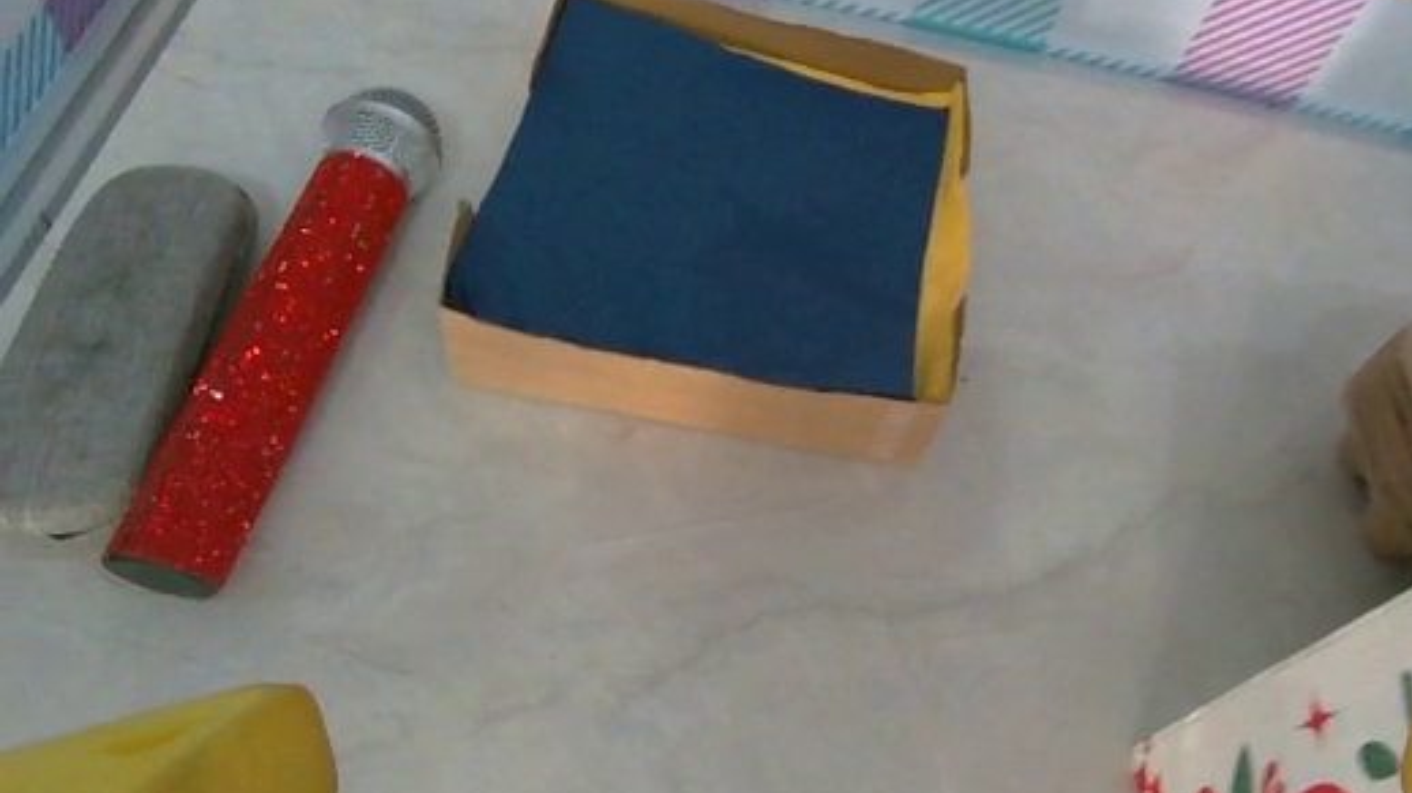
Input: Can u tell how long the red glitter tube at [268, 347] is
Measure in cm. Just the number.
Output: 23
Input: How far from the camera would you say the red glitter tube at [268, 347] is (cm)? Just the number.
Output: 40
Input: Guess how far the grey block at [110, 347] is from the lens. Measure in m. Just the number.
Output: 0.39
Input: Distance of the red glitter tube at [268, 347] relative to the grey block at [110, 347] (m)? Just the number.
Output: 0.05
